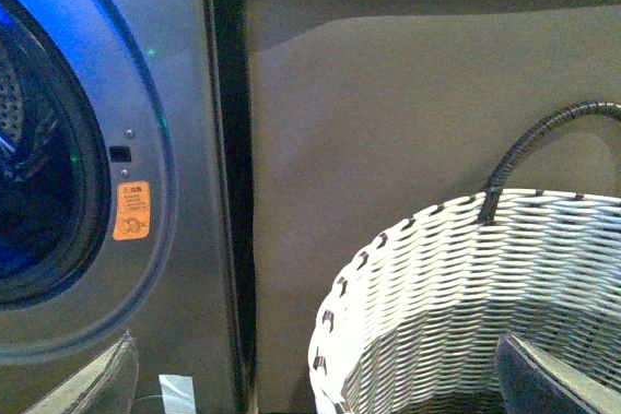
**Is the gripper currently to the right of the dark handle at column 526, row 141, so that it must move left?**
Nope

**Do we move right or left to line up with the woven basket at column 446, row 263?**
Right

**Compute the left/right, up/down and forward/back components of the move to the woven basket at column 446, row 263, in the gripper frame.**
Right 14.7 cm / down 13.7 cm / forward 25.2 cm

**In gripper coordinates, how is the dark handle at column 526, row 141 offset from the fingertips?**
Right 19.9 cm / down 3.2 cm / forward 27.3 cm

